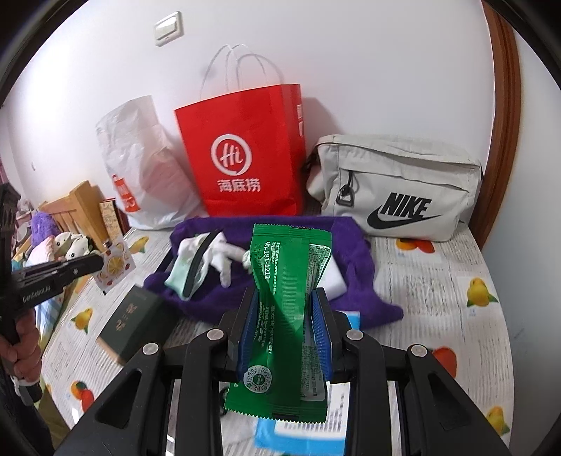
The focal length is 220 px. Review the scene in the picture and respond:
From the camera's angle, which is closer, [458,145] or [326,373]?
[326,373]

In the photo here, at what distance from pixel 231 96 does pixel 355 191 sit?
0.895 feet

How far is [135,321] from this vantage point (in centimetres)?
22.5

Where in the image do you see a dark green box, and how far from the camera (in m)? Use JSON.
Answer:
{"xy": [137, 319], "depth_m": 0.227}

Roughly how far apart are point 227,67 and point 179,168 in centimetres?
26.8

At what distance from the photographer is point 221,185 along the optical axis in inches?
16.91

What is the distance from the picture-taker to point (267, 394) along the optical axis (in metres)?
0.09

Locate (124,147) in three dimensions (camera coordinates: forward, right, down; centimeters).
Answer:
(32.8, -33.6, -19.0)

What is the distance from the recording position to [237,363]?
0.07 metres

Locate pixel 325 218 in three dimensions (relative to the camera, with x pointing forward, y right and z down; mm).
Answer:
(389, 74, -37)

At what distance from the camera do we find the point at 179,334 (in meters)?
0.28

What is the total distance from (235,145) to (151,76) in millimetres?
389

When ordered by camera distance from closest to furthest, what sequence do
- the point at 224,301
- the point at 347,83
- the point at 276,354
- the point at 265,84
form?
the point at 276,354
the point at 224,301
the point at 347,83
the point at 265,84

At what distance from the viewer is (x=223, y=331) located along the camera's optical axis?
79 millimetres

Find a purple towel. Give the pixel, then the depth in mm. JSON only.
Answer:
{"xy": [354, 246], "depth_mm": 324}

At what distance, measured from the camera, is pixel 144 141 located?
1.114 ft

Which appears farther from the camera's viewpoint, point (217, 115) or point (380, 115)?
point (380, 115)

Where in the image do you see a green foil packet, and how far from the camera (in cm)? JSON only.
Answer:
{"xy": [286, 316], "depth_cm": 11.1}

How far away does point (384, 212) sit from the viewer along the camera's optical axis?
345mm

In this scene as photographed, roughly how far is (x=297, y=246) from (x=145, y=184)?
1.326 ft
